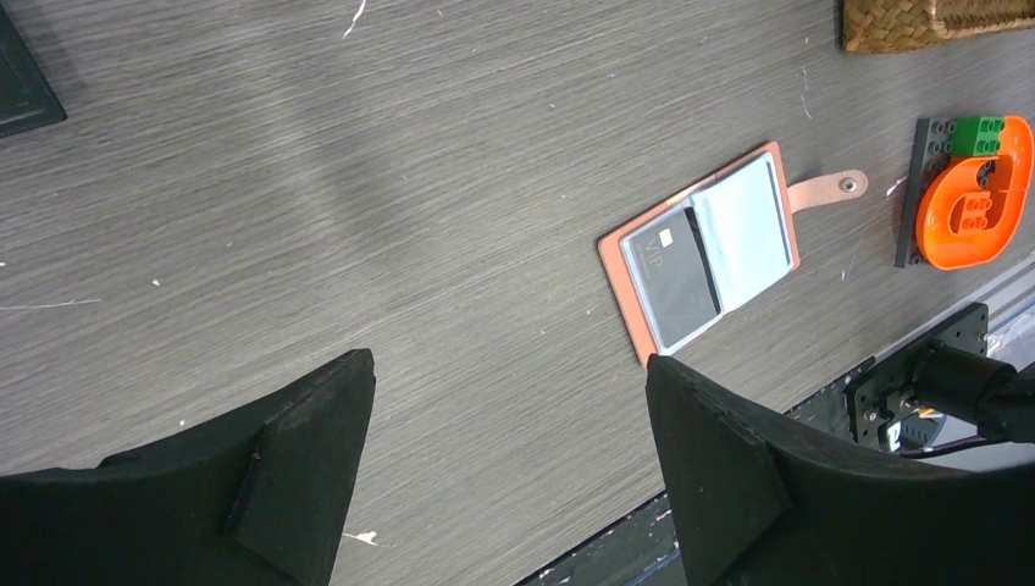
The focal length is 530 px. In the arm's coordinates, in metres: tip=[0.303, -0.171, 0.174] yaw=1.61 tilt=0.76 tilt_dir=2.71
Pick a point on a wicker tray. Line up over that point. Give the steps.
Wicker tray: at (889, 25)
Going straight down, the gripper lands at: (397, 273)
Gap right in the image ≈ 0.330 m
Gap up in the image ≈ 0.154 m
Image right, in the arm's axes = (cos(yaw), sin(yaw)) = (cos(1.61), sin(1.61)) = (-0.039, 0.999)
Image up, in the arm's axes = (-sin(yaw), cos(yaw)) = (-0.999, -0.039)
Move = gap right × image right + gap up × image up = 0.330 × (-0.039, 0.999) + 0.154 × (-0.999, -0.039) = (-0.167, 0.324) m
Target = tip + move = (0.303, -0.171) + (-0.167, 0.324) = (0.136, 0.153) m
Length of the move = √((-0.167)² + 0.324²) = 0.365 m
Lined up before moving (within 0.02 m)? 0.365 ≥ 0.02, so no
